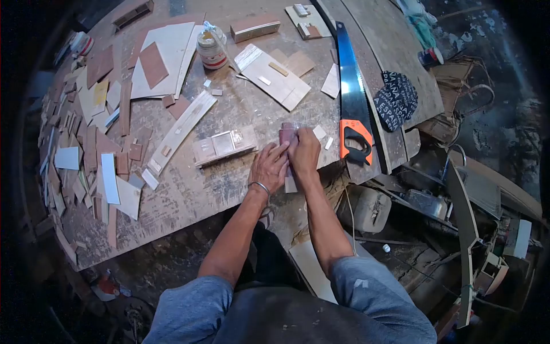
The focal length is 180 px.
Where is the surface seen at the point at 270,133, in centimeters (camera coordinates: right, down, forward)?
(-3.9, -12.3, 48.4)

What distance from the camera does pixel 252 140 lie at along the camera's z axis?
46.7 cm

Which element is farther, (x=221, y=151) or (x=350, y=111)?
(x=350, y=111)

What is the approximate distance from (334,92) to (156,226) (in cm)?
71.1

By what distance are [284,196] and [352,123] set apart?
85.9 centimetres

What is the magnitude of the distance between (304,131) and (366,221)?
876mm

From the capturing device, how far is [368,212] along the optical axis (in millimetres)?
1033

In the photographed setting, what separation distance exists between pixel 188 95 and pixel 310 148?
1.237 ft

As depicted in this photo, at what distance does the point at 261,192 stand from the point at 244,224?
0.351ft

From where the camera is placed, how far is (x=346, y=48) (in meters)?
0.454

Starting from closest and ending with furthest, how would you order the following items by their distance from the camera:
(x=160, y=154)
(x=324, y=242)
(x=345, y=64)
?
(x=324, y=242) → (x=160, y=154) → (x=345, y=64)

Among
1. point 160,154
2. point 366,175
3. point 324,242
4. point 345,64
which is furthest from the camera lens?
point 366,175

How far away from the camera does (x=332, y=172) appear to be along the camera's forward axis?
1272 millimetres

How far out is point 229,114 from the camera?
0.447 meters

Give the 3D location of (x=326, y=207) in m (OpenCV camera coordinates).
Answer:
(0.093, 0.067, 0.385)

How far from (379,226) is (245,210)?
1043 millimetres

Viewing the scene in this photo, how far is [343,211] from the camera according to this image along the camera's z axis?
1.262 meters

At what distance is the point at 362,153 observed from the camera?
1.753 ft

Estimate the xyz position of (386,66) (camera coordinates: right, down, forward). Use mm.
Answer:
(440, -483, 554)

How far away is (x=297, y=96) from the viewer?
1.530 feet

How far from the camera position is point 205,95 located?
0.413 meters

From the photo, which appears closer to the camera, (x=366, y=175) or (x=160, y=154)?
(x=160, y=154)

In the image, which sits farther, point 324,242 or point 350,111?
point 350,111
